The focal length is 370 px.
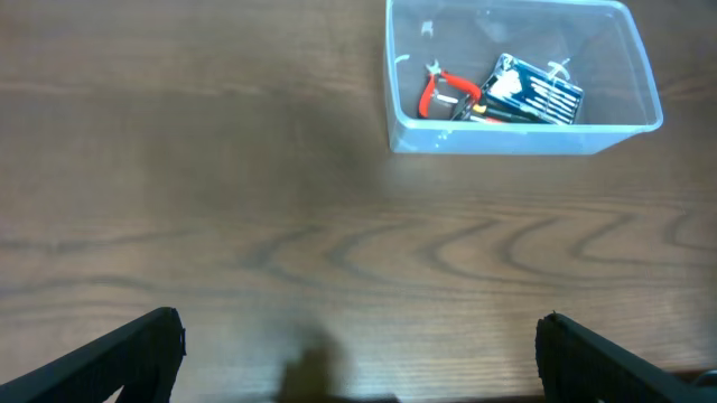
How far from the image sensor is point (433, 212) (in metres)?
0.45

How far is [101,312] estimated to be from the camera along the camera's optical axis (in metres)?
0.38

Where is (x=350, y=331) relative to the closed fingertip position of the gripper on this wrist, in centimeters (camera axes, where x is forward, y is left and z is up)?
(30.7, 1.1, -11.0)

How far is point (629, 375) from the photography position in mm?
64

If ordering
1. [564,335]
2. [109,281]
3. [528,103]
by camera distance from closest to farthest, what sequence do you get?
[564,335] < [109,281] < [528,103]

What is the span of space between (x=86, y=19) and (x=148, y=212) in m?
0.29

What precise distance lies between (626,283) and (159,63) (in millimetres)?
664

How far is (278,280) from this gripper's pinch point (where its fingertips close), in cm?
33.3

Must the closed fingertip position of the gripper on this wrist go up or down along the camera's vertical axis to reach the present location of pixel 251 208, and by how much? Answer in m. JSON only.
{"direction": "up", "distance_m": 0.026}

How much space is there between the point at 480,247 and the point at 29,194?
0.53 meters

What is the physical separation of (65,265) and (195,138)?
19.8cm

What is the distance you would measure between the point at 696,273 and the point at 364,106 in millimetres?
482

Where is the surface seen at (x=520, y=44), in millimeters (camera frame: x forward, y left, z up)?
(524, -231, 229)

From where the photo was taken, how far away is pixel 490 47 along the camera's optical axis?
1.725 feet

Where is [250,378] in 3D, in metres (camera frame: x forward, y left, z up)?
(0.378, 0.116, -0.185)

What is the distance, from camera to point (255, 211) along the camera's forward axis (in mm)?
431

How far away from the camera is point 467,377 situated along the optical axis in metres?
0.40

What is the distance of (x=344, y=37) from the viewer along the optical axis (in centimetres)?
51.8

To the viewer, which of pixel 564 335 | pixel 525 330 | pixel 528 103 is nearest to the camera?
pixel 564 335

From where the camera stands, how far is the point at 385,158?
468 mm

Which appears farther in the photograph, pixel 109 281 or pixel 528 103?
pixel 528 103

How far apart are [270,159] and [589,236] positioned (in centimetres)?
41.9

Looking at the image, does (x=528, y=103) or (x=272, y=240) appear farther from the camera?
(x=528, y=103)

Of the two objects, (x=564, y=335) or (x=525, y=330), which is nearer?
(x=564, y=335)

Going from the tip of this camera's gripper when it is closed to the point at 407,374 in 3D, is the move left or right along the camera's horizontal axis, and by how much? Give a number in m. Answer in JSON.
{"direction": "right", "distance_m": 0.051}

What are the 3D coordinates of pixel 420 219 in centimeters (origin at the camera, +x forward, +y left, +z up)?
(44.9, -7.3, -2.2)

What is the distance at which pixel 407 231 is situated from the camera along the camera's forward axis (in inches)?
17.43
